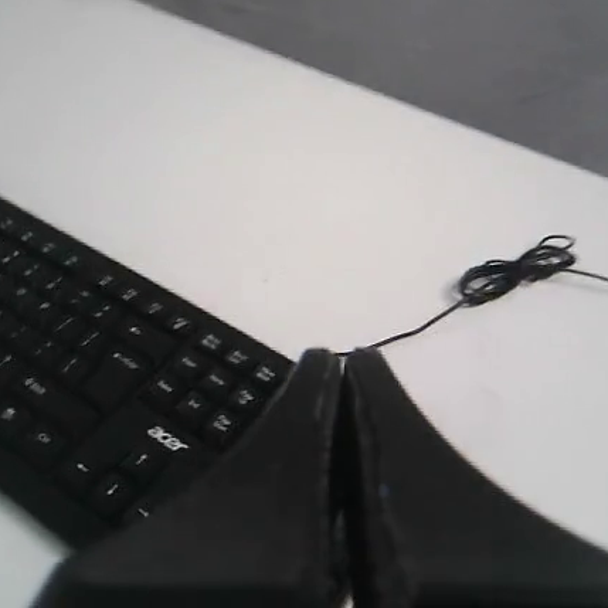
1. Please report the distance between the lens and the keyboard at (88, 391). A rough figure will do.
Approx. 37 cm.
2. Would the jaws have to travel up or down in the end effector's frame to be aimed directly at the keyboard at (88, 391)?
Down.
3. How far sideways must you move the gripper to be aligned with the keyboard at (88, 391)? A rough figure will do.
13 cm to the left.
